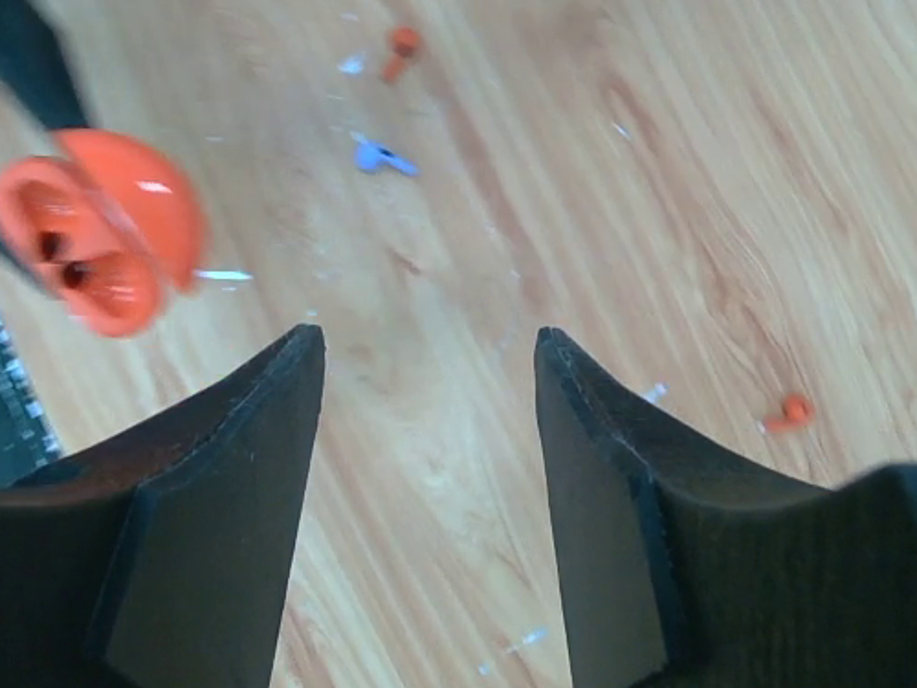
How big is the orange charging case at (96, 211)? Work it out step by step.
Physical size ≈ 3.9 cm
Edge pixels: (45, 158), (166, 284)
Size in the image = √((166 - 45)² + (284 - 158)²) = 175 px
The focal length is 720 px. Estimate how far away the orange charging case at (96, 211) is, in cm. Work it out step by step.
Depth = focal length · physical size / size in the image = 720 · 3.9 / 175 = 16.0 cm
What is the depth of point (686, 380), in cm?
41.1
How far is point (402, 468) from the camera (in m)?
0.387
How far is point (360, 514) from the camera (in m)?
0.382
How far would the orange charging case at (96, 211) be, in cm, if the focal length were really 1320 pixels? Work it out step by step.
Depth = focal length · physical size / size in the image = 1320 · 3.9 / 175 = 29.4 cm
